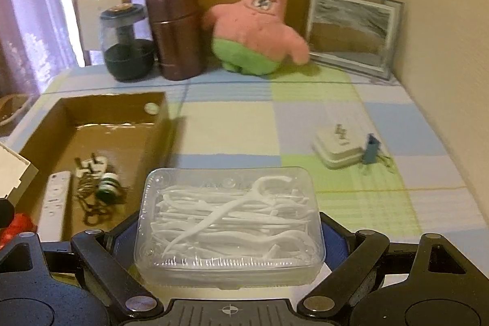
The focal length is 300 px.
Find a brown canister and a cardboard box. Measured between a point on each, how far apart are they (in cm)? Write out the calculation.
Brown canister: pixel (172, 8), depth ~ 55.0 cm
Cardboard box: pixel (114, 127), depth ~ 51.8 cm
Gap in the image plane ~ 25.6 cm
Depth gap = 55.0 - 51.8 = 3.2 cm
Straight-line distance = sqrt(gap in the image plane**2 + depth gap**2) = sqrt(25.6**2 + 3.2**2) = 25.8 cm
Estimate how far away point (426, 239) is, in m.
0.078
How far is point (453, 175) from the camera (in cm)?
36.8
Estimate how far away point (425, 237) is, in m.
0.078
